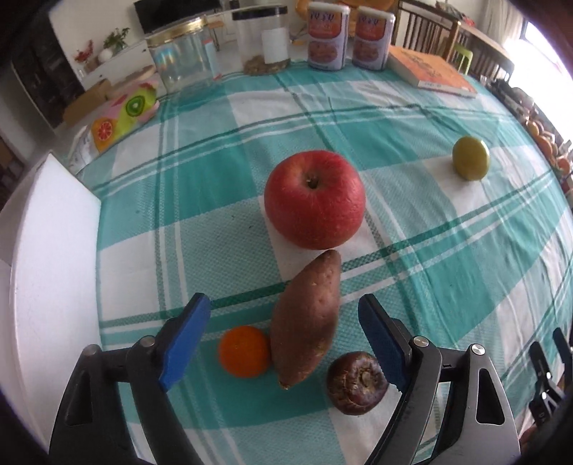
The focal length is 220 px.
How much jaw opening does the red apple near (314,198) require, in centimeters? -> About 6.2 centimeters
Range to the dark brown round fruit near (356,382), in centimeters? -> About 10.4 centimeters
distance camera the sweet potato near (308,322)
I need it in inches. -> About 3.9 inches
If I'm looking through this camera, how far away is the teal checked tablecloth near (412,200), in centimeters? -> About 17.6 centimeters
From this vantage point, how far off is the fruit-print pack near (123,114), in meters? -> About 0.220 meters
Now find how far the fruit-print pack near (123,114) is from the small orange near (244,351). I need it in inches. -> About 13.3 inches
